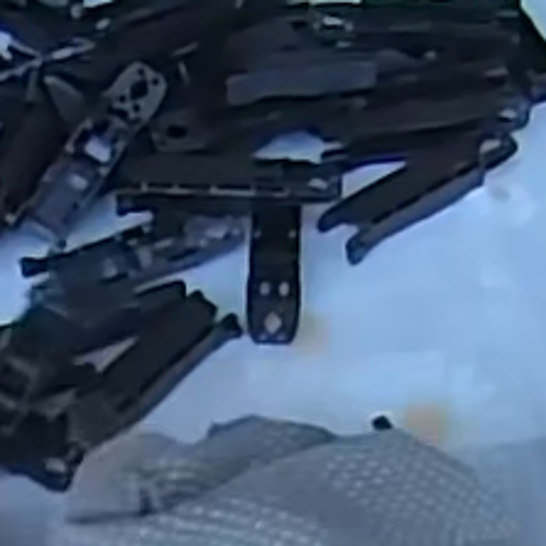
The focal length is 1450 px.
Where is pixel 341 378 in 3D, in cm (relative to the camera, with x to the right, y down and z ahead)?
(1.9, 2.9, 40.0)

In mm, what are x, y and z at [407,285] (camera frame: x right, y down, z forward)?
(39, 4, 419)

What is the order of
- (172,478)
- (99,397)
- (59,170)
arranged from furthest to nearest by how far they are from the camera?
(59,170), (99,397), (172,478)

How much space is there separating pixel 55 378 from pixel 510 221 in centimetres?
14.5

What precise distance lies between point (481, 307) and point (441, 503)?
0.349ft

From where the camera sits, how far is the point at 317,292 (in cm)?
41.7

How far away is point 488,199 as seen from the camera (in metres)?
0.44

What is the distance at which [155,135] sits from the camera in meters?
0.43

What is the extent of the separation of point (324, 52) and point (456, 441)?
5.24 inches

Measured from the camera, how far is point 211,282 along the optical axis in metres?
0.41

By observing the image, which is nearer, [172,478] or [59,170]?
[172,478]

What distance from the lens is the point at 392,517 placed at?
0.31 metres

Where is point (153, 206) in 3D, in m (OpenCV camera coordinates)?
(-0.035, -0.020, 0.426)

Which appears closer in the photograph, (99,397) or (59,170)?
(99,397)

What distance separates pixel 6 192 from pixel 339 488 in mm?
161

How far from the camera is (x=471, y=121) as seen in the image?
1.464ft

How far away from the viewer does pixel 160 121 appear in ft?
1.43

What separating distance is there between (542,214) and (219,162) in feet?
0.32

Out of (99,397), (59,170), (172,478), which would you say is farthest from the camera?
(59,170)

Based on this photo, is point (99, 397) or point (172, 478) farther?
point (99, 397)

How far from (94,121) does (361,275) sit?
0.09 metres

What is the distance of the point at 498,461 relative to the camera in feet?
1.26

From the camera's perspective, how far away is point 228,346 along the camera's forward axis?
15.87 inches
